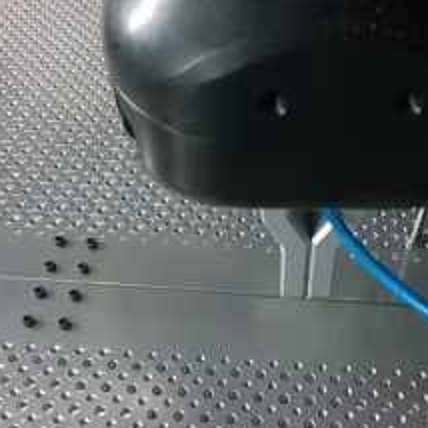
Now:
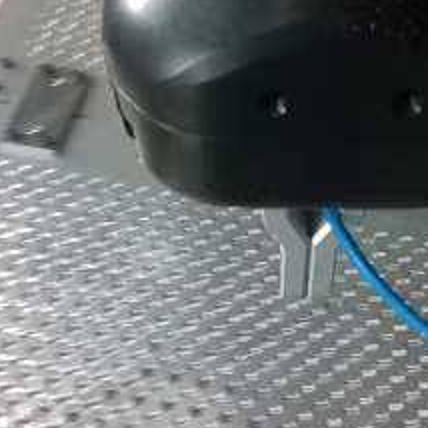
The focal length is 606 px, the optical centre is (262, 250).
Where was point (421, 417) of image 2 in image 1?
out of view
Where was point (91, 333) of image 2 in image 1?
out of view
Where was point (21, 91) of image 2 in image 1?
out of view
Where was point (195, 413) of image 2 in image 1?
out of view
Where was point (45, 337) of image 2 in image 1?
out of view
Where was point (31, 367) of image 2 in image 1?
out of view
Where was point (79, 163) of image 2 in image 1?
out of view
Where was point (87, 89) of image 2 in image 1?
out of view
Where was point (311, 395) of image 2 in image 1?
out of view
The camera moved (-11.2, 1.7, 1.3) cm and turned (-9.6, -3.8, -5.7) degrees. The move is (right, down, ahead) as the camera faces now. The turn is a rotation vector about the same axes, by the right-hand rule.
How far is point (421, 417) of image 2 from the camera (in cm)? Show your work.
In image 1: out of view, so can't triangulate
Estimated depth ≈ 41.4 cm
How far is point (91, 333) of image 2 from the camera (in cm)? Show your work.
In image 1: out of view, so can't triangulate
Estimated depth ≈ 43.8 cm
